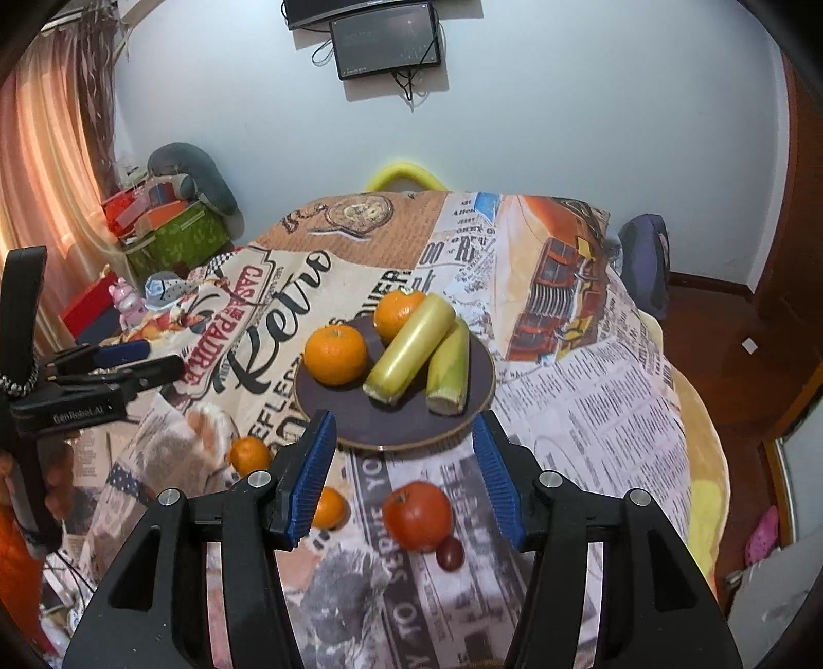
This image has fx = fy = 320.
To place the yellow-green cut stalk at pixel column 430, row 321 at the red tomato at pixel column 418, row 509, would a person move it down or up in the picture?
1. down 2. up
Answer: 1
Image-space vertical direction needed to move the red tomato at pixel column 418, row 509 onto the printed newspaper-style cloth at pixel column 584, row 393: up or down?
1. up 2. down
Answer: 1
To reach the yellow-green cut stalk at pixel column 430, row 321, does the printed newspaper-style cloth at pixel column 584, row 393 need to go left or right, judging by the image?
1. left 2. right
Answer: 1
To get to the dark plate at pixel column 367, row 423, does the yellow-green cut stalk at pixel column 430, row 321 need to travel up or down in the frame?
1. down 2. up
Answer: 1
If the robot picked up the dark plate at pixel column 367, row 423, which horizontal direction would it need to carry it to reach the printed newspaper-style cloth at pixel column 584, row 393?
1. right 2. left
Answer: 1
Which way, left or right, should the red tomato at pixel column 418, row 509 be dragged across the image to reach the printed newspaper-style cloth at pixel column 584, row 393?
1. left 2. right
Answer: 2
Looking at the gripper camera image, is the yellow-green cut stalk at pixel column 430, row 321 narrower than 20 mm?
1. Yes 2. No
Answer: 2
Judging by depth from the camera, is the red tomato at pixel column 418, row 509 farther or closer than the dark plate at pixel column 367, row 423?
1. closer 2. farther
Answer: 1
